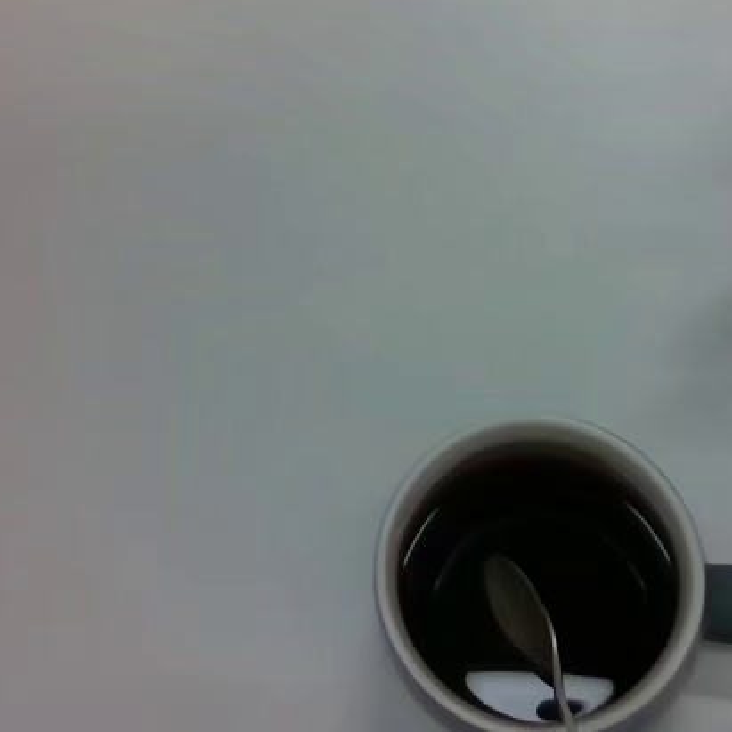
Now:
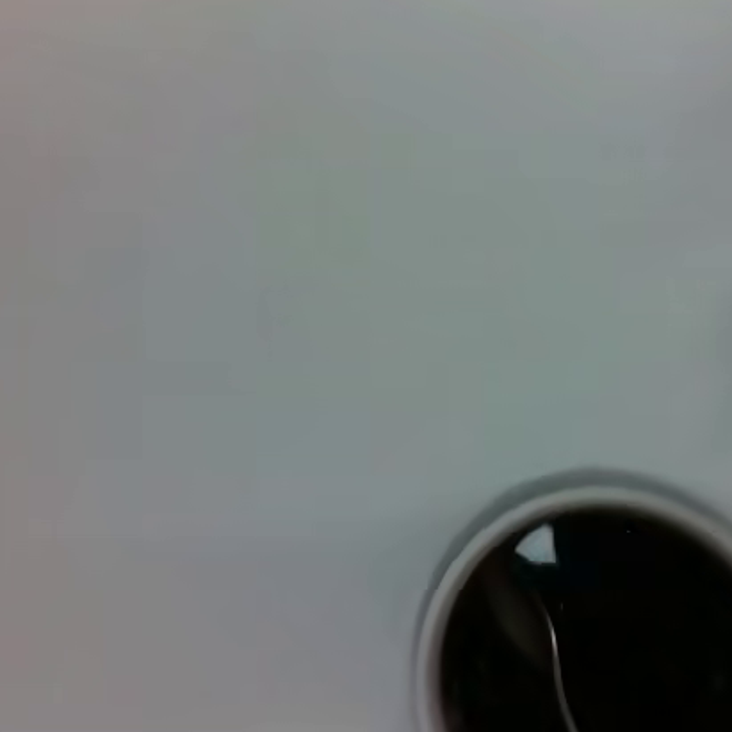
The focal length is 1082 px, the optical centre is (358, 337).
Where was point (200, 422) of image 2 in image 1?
[221, 376]
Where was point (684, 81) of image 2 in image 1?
[666, 146]
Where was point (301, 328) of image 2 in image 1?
[319, 308]
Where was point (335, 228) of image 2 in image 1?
[360, 230]
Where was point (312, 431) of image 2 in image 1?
[316, 394]
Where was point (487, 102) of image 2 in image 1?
[501, 144]
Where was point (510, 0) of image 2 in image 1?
[530, 66]
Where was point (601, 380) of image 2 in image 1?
[568, 378]
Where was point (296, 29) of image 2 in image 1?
[350, 68]
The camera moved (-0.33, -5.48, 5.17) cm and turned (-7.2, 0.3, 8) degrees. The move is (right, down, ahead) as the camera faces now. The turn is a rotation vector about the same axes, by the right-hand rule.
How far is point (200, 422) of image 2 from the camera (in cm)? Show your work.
In image 1: (221, 376)
Lens distortion: small
With the camera's turn undone = (221, 376) rotated by (7.2, -0.3, -8) degrees = (212, 259)
Shift in y = 259 - 422 = -163 px
Pixels from centre = 259 - 337 = -78 px
Depth = (focal length * move down - pixels from centre * move ahead) / shift = (1082 * (-5.48) - (-78) * 5.17) / (-163) = (-5929.36 - (-403.26)) / (-163) = -5526.1 / (-163) = 33.9 cm
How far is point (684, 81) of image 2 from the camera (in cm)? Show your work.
In image 1: (666, 146)
Lens distortion: small
With the camera's turn undone = (666, 146) rotated by (7.2, -0.3, -8) degrees = (630, -40)
Shift in y = -40 - 81 = -121 px
Pixels from centre = -40 - 337 = -377 px
Depth = (focal length * move down - pixels from centre * move ahead) / shift = (1082 * (-5.48) - (-377) * 5.17) / (-121) = (-5929.36 - (-1949.09)) / (-121) = -3980.27 / (-121) = 32.9 cm
